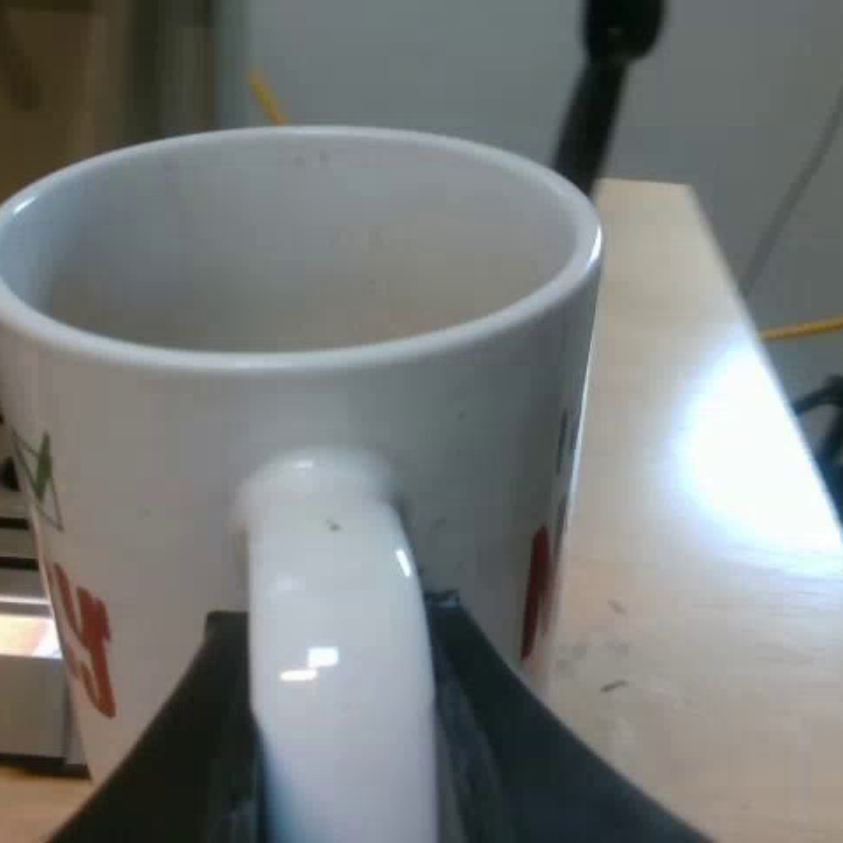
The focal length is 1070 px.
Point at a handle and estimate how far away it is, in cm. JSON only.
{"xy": [343, 684], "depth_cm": 8.9}
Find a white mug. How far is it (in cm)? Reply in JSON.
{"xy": [381, 452], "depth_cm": 11.8}
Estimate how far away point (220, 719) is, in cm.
8.4
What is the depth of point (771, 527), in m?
0.44
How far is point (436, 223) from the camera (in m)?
0.17
